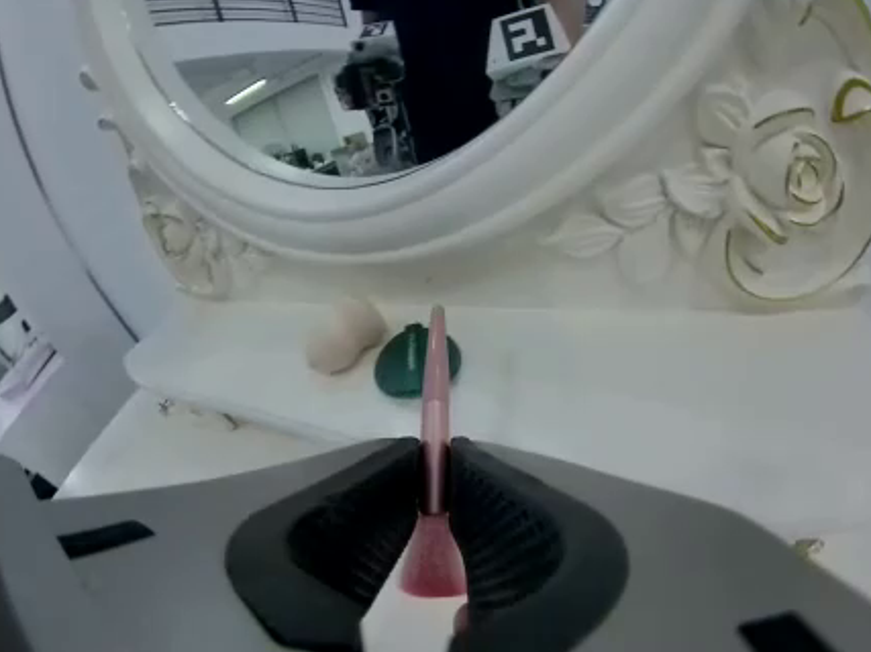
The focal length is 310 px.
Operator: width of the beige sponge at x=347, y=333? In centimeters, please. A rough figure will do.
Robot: Roughly 3 cm.
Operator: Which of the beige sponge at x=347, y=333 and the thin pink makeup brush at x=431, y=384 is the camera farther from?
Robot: The farther one is the beige sponge.
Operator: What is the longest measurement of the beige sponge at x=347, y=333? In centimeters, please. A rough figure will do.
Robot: Best guess, 6 cm.
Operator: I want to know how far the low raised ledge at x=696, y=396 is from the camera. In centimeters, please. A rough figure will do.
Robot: I'd say 13 cm.
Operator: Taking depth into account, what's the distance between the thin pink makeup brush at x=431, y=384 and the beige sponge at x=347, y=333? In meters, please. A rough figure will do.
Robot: Approximately 0.09 m.
